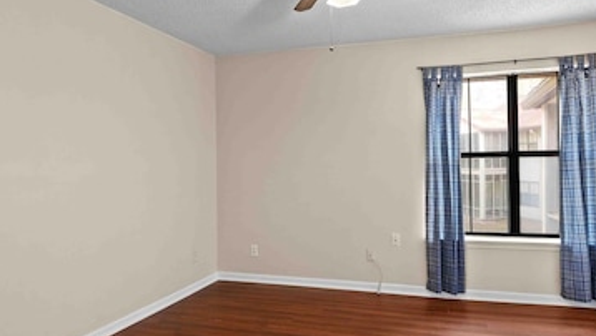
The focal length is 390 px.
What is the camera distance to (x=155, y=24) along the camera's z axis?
350cm

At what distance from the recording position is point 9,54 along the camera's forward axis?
2502 mm

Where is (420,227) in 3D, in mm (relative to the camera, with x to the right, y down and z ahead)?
(1228, 583, 3786)

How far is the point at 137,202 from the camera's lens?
3.46 metres

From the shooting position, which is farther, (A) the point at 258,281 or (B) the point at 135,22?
(A) the point at 258,281

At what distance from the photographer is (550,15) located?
10.1 feet

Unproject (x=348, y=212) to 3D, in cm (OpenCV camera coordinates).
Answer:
(55, 46, 403)

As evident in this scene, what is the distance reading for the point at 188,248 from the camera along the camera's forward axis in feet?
13.4

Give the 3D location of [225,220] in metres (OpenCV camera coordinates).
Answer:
(-0.79, 0.59, 4.52)

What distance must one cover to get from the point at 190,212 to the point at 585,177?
372cm

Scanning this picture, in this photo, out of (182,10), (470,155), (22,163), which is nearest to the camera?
(22,163)

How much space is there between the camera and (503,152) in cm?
369

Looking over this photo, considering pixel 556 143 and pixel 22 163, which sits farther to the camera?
pixel 556 143

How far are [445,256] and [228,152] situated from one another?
2.55 meters

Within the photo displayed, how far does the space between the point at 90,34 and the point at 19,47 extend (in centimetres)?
56

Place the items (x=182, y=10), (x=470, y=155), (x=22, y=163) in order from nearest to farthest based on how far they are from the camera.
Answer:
1. (x=22, y=163)
2. (x=182, y=10)
3. (x=470, y=155)

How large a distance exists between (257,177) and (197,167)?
2.10 ft

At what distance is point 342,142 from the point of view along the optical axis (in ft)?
13.2

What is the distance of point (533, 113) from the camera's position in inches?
142

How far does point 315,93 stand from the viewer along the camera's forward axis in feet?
13.5

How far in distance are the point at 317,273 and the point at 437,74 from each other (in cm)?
236

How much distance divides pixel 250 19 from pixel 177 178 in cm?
168
